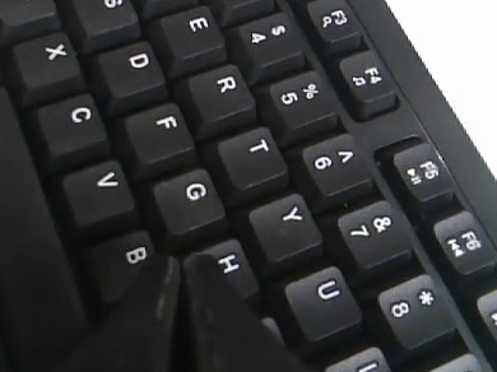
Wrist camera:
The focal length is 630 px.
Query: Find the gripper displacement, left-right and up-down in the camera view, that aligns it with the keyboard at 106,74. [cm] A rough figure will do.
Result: 2 centimeters to the left / 4 centimeters up
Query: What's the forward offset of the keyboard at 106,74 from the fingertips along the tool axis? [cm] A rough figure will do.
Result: 6 centimeters
